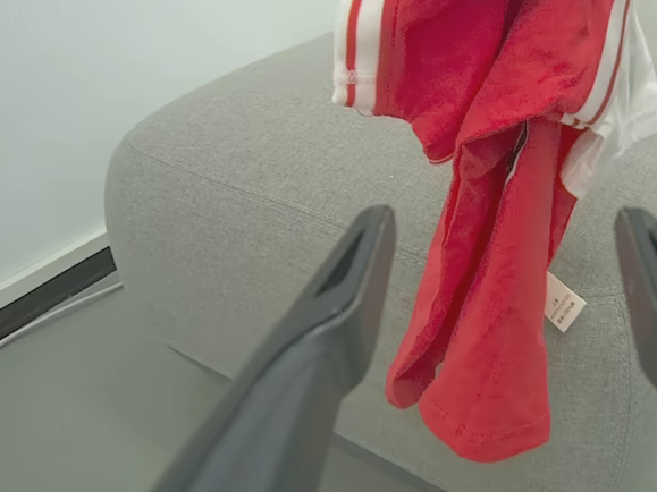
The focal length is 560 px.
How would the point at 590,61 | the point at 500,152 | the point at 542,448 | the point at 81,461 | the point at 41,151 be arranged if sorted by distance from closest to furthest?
the point at 590,61 < the point at 500,152 < the point at 542,448 < the point at 81,461 < the point at 41,151

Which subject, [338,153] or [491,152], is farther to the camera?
[338,153]

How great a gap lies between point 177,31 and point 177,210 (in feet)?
1.443

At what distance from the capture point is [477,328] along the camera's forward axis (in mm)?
248

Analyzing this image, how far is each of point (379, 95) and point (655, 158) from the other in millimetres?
320

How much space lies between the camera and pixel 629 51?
199mm

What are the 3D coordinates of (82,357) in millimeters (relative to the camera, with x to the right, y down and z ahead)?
(-291, 134, 786)

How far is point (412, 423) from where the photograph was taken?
434 mm

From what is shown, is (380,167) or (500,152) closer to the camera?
(500,152)

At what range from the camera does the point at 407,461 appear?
1.554ft

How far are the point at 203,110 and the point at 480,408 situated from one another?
1.334 feet

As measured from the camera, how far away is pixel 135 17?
0.790m

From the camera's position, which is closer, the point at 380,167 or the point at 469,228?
the point at 469,228

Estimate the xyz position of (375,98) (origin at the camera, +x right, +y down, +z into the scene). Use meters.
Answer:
(0.017, -0.055, 0.204)

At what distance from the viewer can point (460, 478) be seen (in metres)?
0.441

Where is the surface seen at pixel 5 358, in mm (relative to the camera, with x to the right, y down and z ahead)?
(-382, 134, 799)

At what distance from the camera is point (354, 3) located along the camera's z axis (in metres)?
0.186

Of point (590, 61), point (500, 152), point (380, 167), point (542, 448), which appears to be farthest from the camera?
point (380, 167)

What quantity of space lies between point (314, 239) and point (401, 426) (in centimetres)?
16.2

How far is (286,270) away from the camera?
450mm

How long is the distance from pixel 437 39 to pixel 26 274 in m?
0.760

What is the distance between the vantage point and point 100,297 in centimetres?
86.9

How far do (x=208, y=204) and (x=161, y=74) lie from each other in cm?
44.0
